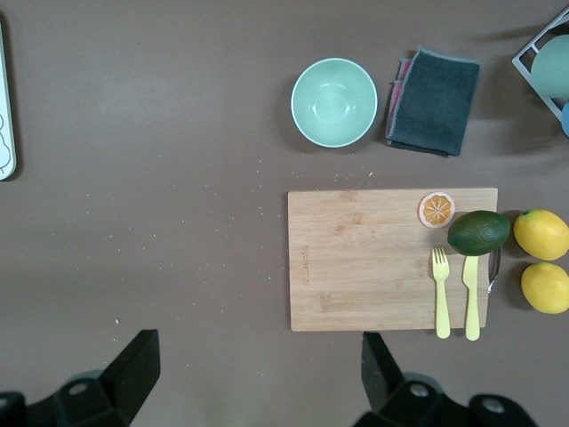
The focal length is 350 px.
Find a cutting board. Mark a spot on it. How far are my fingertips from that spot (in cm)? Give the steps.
Where the fingertips would meet: at (264, 340), depth ≈ 16.4 cm
Cutting board: at (360, 245), depth ≈ 55.2 cm
Forward = object depth - fingertip depth = 55.2 - 16.4 = 38.8 cm
Right of the fingertips ≈ 12.9 cm
Down from the fingertips ≈ -1.1 cm
Straight-line distance = √(forward² + right² + down²) = √(38.8² + 12.9² + (-1.1)²) = 40.9 cm
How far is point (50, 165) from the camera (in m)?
0.557
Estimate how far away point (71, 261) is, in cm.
58.6
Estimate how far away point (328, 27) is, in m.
0.510
